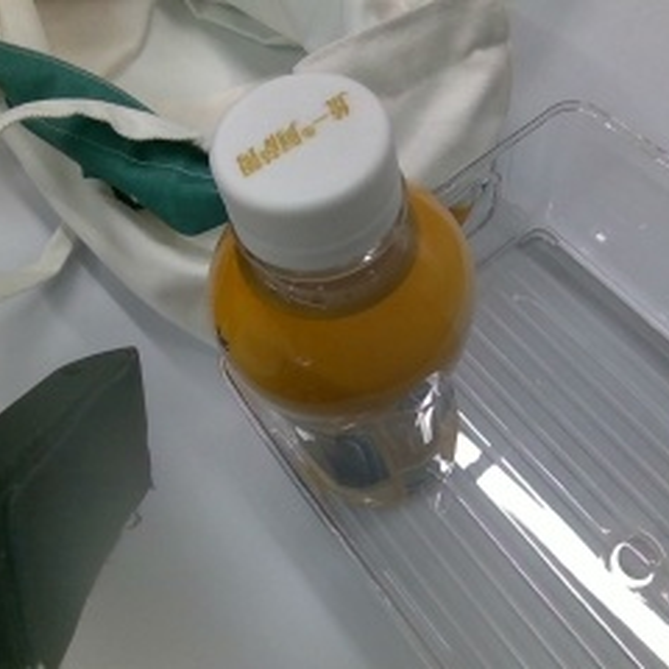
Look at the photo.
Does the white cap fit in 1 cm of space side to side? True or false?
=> False.
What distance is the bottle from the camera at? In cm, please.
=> About 10.5 cm.
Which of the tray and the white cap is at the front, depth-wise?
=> The white cap.
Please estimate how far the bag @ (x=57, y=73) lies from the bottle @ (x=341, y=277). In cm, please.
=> About 18.4 cm.
